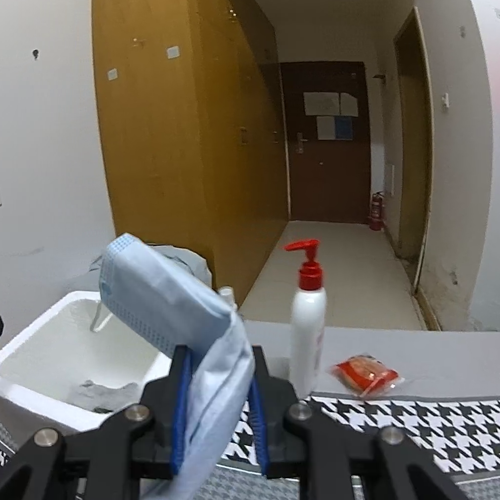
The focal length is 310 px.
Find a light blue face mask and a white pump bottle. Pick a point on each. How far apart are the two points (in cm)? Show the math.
Light blue face mask: at (178, 315), depth ≈ 11.4 cm
White pump bottle: at (309, 325), depth ≈ 31.5 cm
Difference in the image plane ≈ 12.0 cm
Depth difference = 31.5 - 11.4 = 20.1 cm
Distance = √(difference in the image plane² + depth difference²) = √(12.0² + 20.1²) = 23.4 cm
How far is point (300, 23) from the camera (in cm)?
263.6
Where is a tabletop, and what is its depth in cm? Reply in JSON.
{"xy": [440, 364], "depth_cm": 35.5}
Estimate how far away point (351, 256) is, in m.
2.612
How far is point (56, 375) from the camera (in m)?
0.285
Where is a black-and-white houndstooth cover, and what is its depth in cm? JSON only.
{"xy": [415, 425], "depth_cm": 27.8}
